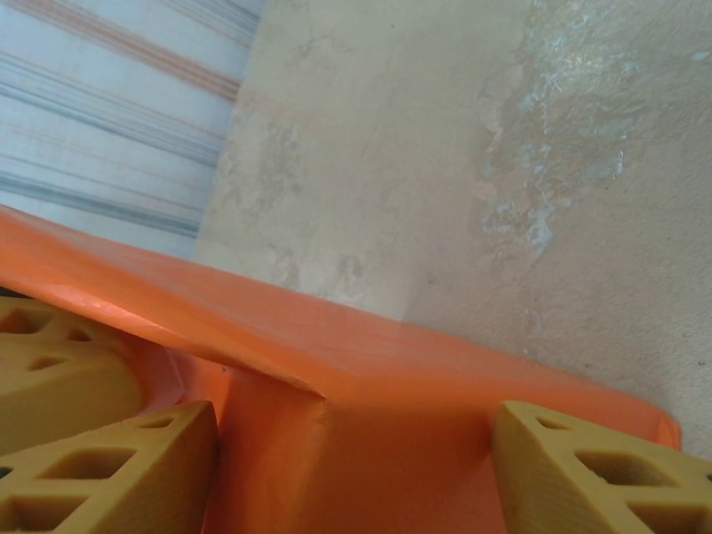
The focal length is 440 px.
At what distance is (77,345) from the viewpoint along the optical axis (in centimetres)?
9.6

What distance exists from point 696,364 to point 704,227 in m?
0.05

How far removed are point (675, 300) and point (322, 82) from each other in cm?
36.0

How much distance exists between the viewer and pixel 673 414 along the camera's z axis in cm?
15.3

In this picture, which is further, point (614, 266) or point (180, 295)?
point (614, 266)

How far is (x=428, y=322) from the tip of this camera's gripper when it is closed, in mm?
165

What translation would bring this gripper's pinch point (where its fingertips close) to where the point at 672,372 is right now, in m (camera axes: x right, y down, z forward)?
(0.114, 0.005, 0.062)

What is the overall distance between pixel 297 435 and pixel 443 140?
23.8 cm

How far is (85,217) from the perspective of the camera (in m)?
0.61

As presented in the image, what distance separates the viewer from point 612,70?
0.642ft

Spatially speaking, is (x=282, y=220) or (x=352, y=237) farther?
(x=282, y=220)

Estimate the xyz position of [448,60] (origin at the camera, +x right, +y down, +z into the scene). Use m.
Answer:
(0.062, -0.133, 0.285)

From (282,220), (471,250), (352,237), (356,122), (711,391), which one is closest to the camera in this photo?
(711,391)

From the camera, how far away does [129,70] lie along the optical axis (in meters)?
0.60

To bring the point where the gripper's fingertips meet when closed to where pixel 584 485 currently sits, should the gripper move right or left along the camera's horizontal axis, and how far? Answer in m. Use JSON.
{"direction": "right", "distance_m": 0.032}

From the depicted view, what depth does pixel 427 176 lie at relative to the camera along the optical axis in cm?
27.9

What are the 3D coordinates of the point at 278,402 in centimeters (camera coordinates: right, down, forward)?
(-1.3, 2.4, 7.7)

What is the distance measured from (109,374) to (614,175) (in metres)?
0.20

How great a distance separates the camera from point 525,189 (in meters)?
0.22

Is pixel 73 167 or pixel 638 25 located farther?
pixel 73 167

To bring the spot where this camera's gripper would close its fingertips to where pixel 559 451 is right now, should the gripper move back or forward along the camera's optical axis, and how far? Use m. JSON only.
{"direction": "back", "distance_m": 0.024}

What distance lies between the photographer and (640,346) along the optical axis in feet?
0.54

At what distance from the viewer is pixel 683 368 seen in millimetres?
153

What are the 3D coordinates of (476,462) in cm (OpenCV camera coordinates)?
(2.7, 4.3, 9.5)

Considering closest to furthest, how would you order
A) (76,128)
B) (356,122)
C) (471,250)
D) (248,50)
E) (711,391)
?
(711,391) → (471,250) → (356,122) → (76,128) → (248,50)

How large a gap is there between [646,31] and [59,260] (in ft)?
0.76

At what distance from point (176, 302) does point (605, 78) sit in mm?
209
